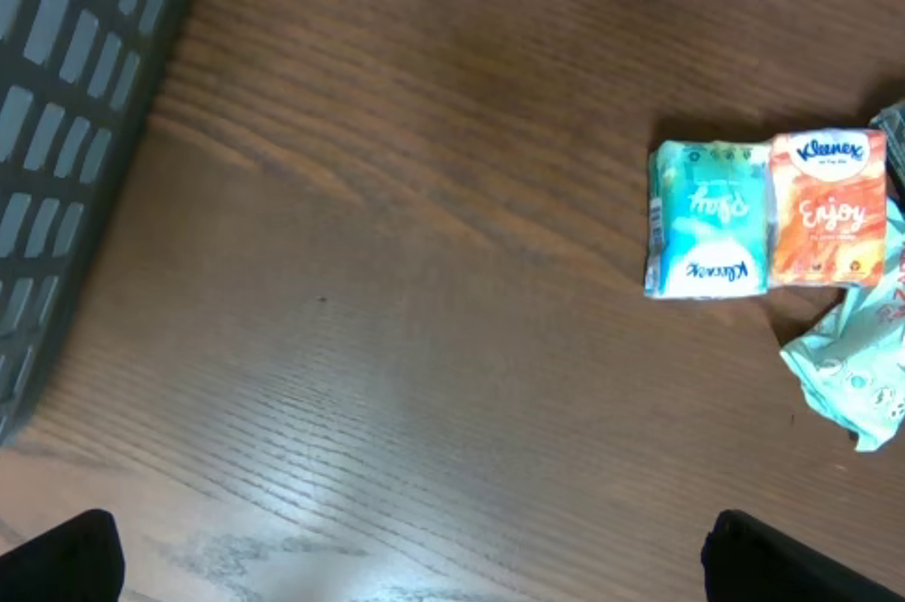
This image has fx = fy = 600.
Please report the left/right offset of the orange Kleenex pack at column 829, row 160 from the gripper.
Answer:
For the orange Kleenex pack at column 829, row 160: 19.9 centimetres right.
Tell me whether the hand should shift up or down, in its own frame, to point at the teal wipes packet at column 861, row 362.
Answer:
In gripper coordinates, pointing straight at the teal wipes packet at column 861, row 362 requires the gripper to move down.
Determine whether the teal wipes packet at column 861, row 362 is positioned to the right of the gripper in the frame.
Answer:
yep
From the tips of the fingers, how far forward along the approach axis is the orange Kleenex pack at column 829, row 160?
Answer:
Approx. 21.8 centimetres.
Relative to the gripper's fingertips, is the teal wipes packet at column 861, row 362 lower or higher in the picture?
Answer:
The teal wipes packet at column 861, row 362 is higher in the picture.
